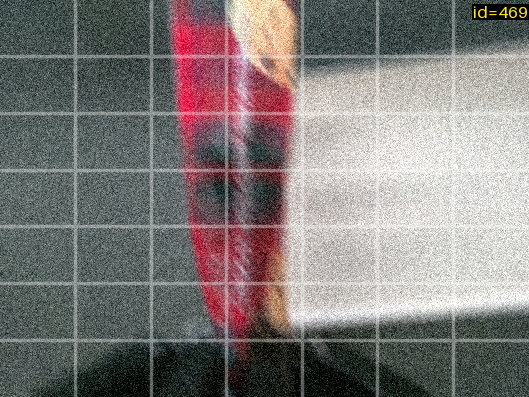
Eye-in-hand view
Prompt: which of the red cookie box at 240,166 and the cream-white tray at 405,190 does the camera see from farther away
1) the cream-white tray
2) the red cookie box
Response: 1

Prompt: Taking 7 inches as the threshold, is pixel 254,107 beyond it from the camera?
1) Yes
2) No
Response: 2

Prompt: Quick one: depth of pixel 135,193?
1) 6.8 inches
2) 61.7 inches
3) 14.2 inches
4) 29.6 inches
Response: 3

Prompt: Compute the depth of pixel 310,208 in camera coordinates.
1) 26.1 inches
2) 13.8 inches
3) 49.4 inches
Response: 2

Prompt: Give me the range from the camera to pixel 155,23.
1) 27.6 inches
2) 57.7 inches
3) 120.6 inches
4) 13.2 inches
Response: 4

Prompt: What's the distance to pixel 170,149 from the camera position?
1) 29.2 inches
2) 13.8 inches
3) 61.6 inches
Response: 2

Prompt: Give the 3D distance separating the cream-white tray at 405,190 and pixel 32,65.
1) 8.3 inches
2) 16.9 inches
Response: 2

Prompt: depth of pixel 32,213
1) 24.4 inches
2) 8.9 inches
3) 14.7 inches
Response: 3

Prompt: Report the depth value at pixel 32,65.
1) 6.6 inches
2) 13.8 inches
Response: 2

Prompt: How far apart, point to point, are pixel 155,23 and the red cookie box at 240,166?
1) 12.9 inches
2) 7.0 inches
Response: 1

